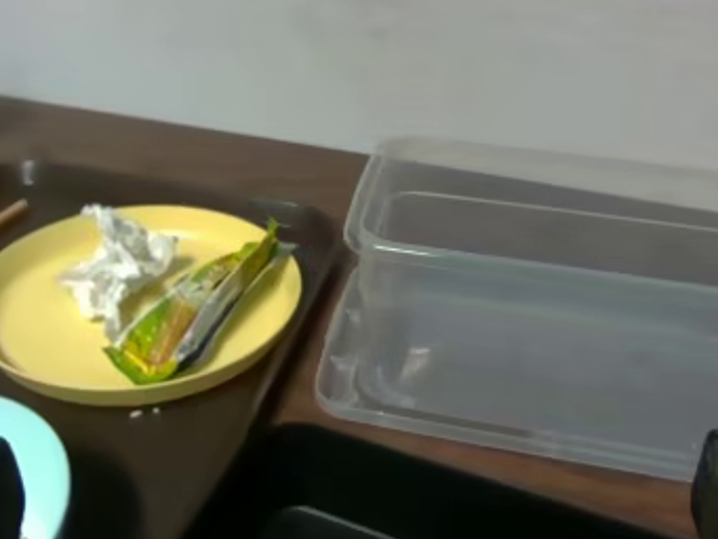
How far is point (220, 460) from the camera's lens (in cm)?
31.1

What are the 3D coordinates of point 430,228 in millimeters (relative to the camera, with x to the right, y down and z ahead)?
(41, -24, 394)

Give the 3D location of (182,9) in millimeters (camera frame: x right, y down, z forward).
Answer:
(-161, -236, 606)

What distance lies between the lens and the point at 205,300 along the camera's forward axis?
0.380 m

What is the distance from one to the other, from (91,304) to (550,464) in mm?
256

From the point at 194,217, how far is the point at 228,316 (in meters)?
0.114

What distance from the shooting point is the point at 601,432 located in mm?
342

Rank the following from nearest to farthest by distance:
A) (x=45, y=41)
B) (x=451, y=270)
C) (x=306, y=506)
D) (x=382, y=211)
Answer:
(x=306, y=506), (x=451, y=270), (x=382, y=211), (x=45, y=41)

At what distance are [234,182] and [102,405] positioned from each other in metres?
0.266

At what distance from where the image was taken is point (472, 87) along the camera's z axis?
57.4 centimetres

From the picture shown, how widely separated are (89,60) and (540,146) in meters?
0.437

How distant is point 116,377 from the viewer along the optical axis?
34.9cm

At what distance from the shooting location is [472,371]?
36.4cm

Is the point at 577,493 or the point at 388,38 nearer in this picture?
the point at 577,493

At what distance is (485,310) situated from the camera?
334mm

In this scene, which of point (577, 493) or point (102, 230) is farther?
point (102, 230)

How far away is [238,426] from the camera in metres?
0.327

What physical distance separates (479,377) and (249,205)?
237 mm

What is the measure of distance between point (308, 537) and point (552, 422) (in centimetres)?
13.7

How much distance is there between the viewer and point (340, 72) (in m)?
0.598

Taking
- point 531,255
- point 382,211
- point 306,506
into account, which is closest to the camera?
point 306,506

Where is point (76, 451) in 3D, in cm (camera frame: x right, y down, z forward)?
(-12.8, 8.3, 30.9)
